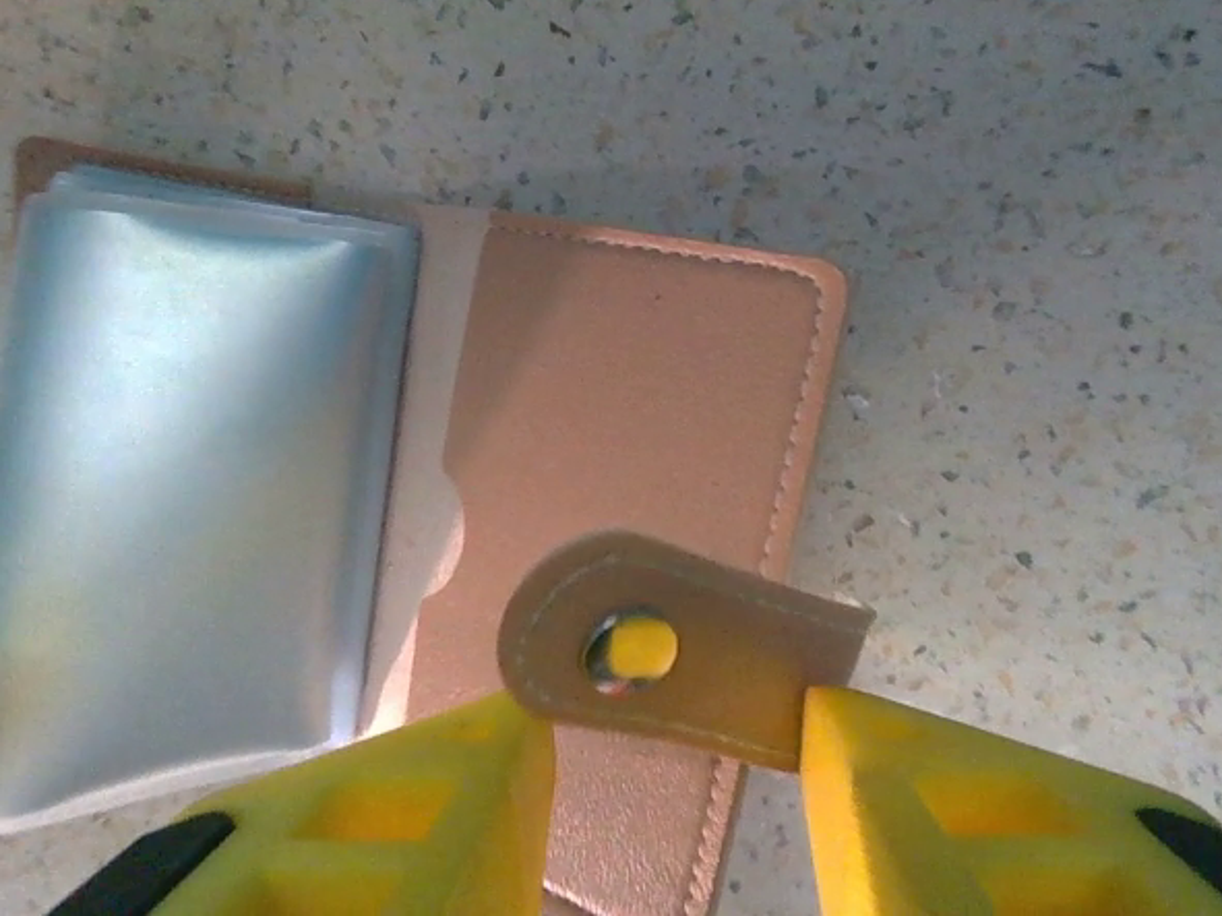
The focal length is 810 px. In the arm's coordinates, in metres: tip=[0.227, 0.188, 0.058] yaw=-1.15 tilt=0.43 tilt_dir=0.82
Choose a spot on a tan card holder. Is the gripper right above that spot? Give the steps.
Tan card holder: pixel (642, 387)
Going straight down, the gripper lands at: (676, 728)
Gap right in the picture ≈ -0.013 m
Gap up in the picture ≈ 0.039 m
Picture right, in the arm's axes = (cos(yaw), sin(yaw)) = (cos(-1.15), sin(-1.15)) = (0.408, -0.913)
Picture up, in the arm's axes = (-sin(yaw), cos(yaw)) = (0.913, 0.408)
Move = gap right * picture right + gap up * picture up = -0.013 * (0.408, -0.913) + 0.039 * (0.913, 0.408) = (0.030, 0.028) m
Target = tip + move = (0.227, 0.188) + (0.030, 0.028) = (0.257, 0.216) m
Length of the move = sqrt(0.030^2 + 0.028^2) = 0.041 m
Lined up (within 0.02 m)? 0.041 >= 0.02, so no
